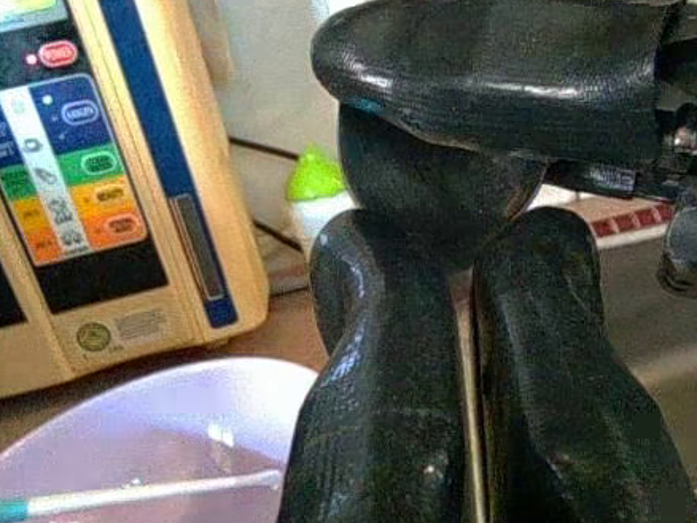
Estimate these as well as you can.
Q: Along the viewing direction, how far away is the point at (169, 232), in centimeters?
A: 40.0 centimeters
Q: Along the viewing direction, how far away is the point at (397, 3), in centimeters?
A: 10.7 centimeters
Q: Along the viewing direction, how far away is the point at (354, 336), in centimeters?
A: 7.2 centimeters
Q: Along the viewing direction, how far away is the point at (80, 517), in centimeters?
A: 24.8 centimeters
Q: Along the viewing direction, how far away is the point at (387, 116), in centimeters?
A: 11.0 centimeters
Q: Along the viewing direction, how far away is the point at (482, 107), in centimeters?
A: 9.6 centimeters
